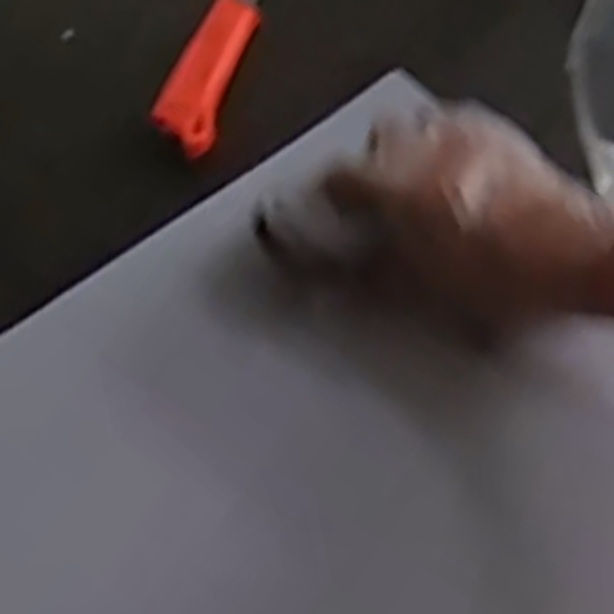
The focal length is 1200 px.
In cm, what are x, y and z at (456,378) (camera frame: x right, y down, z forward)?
(6.9, 3.3, 55.1)

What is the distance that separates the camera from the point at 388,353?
556 mm

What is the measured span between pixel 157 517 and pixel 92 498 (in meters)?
0.029

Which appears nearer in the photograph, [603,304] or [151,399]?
[603,304]

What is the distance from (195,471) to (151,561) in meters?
0.045

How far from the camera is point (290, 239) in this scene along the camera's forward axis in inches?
22.35

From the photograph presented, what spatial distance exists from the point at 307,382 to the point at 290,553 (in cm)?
8.0

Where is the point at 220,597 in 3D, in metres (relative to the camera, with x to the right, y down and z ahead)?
(-0.038, 0.126, 0.519)

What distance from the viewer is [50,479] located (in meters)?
0.538

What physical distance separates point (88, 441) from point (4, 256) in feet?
0.679

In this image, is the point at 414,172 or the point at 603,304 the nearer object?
the point at 603,304

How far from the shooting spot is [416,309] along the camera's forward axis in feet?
1.826

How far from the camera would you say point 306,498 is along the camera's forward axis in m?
0.538

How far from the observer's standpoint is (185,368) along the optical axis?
55.9 centimetres

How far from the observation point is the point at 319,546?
0.530 metres

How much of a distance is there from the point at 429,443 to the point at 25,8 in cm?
53.6

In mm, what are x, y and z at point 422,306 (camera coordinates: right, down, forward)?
(53, 0, 556)

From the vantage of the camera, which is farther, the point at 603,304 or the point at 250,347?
the point at 250,347

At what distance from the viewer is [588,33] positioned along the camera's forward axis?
695 millimetres

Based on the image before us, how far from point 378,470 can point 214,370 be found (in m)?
0.089

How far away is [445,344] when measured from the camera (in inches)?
21.84
